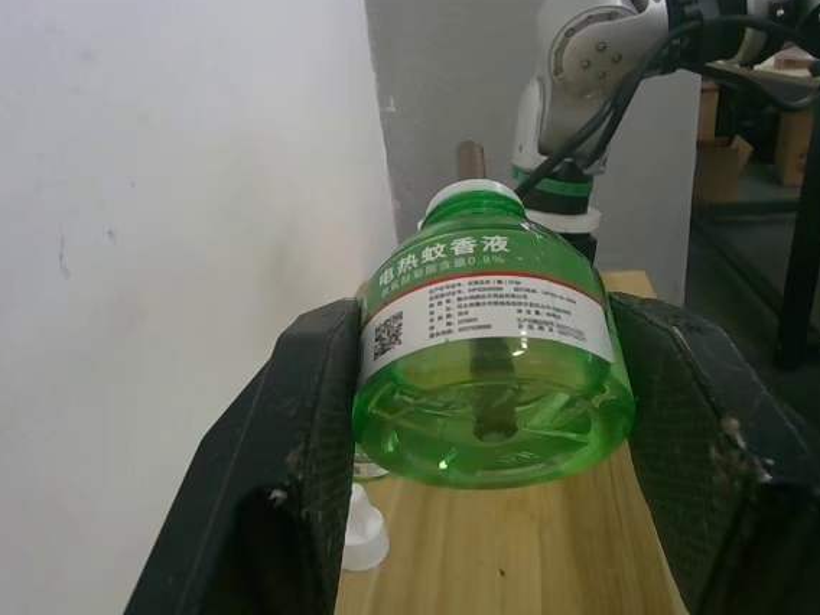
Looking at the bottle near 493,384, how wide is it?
It measures about 3.6 centimeters.
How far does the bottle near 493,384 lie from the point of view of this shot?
It's 7.2 centimeters away.
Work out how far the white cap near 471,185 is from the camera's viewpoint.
Roughly 11.1 centimeters.
